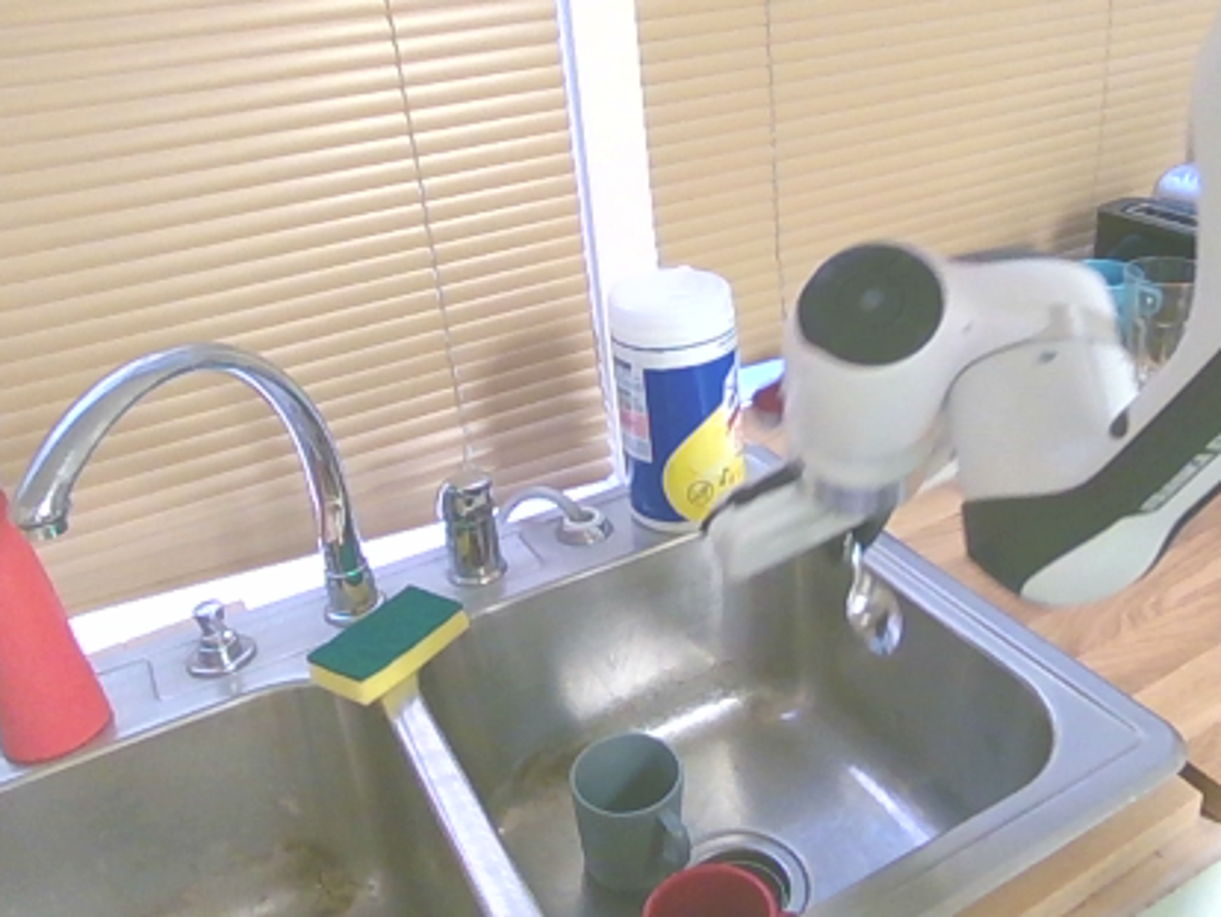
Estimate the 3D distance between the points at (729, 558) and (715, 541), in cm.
1.4
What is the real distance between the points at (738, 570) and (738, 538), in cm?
3.8
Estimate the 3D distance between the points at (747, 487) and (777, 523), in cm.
2.9
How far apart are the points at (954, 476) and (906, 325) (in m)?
0.24
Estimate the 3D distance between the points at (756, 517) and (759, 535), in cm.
1.1
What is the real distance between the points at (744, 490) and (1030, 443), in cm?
20.4
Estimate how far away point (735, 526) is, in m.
0.69
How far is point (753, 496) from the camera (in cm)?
67.7
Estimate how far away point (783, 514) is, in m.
0.69
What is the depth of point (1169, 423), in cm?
47.9
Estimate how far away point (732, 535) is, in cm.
68.7
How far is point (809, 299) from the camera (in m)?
0.56
